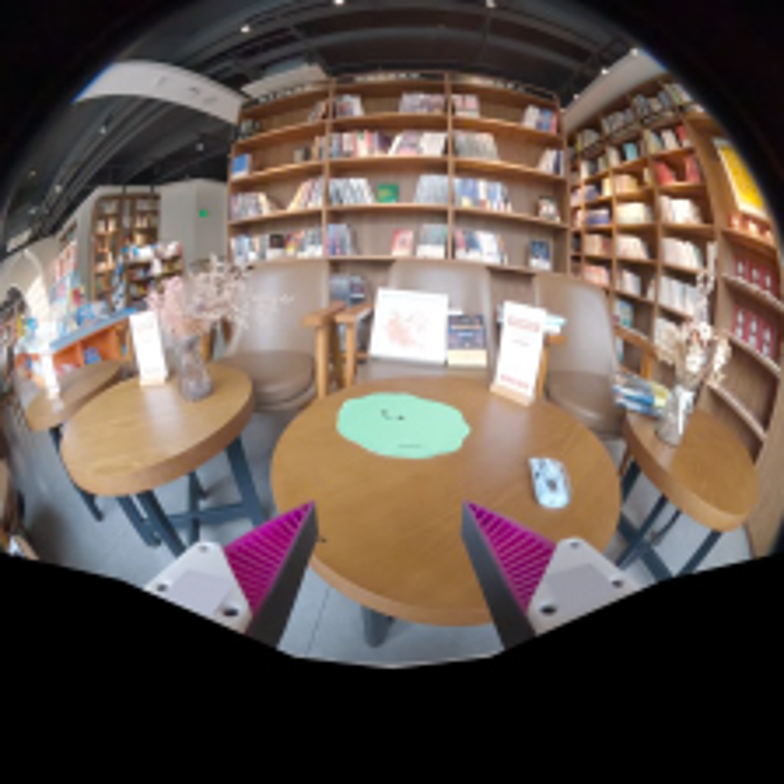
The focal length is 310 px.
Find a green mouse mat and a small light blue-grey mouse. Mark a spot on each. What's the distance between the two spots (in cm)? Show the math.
Green mouse mat: pixel (404, 425), depth: about 56.3 cm
Small light blue-grey mouse: pixel (551, 481), depth: about 39.3 cm
Gap across the image: about 22.2 cm
Depth gap = 56.3 - 39.3 = 17.0 cm
Distance = sqrt(gap across the image^2 + depth gap^2) = sqrt(22.2^2 + 17.0^2) = 28.0 cm
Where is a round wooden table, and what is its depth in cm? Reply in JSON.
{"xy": [369, 509], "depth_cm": 37.2}
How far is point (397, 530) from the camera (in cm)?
34.1
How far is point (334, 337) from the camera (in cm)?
132.8
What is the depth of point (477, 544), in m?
0.119
